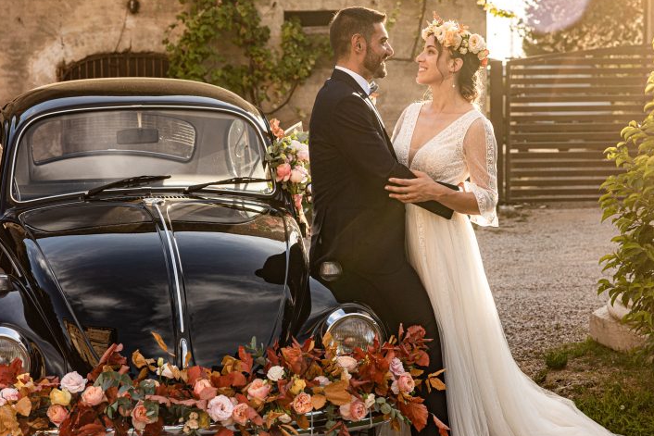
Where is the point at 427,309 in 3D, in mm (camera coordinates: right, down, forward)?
(460, 421, 4345)

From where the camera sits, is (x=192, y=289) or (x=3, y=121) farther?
(x=3, y=121)

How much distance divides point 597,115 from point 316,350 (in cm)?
1204

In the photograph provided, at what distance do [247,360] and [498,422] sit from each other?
147 centimetres

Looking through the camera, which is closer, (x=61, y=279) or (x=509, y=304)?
(x=61, y=279)

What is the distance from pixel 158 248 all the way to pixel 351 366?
1.07 metres

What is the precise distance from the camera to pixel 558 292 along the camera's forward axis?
339 inches

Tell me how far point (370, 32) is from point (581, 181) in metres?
11.0

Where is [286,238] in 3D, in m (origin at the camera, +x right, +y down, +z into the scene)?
(-0.20, 0.10, 4.59)

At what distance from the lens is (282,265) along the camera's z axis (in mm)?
4278

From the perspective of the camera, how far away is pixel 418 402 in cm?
382

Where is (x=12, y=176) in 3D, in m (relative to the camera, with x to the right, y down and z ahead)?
(-1.64, -0.22, 4.88)

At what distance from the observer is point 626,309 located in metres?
6.14

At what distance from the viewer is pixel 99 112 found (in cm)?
509

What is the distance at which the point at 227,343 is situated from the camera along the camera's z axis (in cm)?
376

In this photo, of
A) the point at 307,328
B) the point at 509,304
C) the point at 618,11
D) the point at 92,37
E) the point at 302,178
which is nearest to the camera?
the point at 307,328

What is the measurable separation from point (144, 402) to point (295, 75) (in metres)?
10.0

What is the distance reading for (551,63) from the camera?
14697 mm

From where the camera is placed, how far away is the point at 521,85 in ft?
47.8

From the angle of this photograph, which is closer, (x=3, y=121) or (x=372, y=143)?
(x=372, y=143)

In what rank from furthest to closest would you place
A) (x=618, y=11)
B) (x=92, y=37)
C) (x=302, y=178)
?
(x=618, y=11) > (x=92, y=37) > (x=302, y=178)

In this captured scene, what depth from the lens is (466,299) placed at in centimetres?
446

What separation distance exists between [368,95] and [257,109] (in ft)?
4.42
